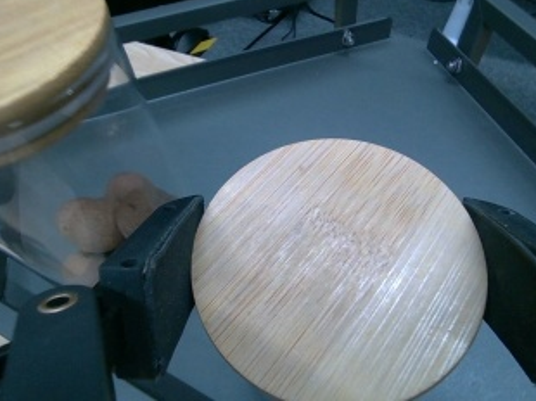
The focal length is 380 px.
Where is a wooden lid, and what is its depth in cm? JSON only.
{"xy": [339, 263], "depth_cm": 8.5}
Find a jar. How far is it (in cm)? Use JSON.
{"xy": [51, 170], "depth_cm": 8.7}
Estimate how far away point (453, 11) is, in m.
1.492
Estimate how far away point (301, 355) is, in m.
0.076
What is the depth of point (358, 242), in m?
0.087
